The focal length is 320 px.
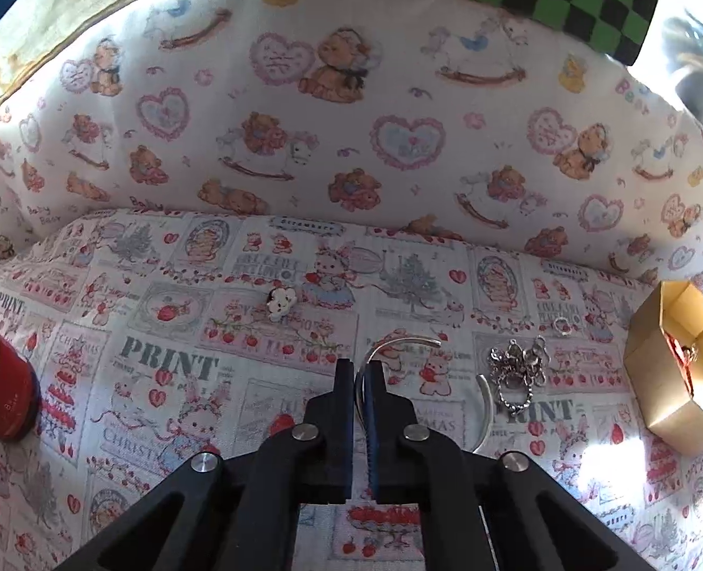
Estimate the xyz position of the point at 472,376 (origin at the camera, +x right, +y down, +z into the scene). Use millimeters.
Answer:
(58, 43, 142)

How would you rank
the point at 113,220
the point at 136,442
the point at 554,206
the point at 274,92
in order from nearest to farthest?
the point at 136,442
the point at 274,92
the point at 554,206
the point at 113,220

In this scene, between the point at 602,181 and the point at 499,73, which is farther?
the point at 602,181

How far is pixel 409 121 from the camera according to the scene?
136mm

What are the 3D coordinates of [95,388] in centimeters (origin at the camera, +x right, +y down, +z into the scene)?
(-12.4, 5.0, 11.4)

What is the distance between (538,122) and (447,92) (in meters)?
0.048

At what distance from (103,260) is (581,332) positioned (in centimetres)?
30.3

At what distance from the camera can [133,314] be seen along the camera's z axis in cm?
14.1

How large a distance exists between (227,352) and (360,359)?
60 mm

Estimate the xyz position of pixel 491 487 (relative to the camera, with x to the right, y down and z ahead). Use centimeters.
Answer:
(3.5, 5.1, 6.4)

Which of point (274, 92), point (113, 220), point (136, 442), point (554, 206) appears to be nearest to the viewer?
point (136, 442)

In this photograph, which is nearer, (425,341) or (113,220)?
(425,341)

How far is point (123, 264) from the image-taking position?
16.1cm

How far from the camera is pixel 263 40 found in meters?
0.106

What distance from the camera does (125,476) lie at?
0.308ft

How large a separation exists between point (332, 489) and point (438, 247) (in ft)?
0.497

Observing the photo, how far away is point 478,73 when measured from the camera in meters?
0.111

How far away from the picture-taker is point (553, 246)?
18.7 cm

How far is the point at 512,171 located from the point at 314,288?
0.122 metres

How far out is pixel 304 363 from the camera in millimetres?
137

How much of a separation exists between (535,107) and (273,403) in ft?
0.582

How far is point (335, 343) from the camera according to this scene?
0.476 ft

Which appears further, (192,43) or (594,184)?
(594,184)
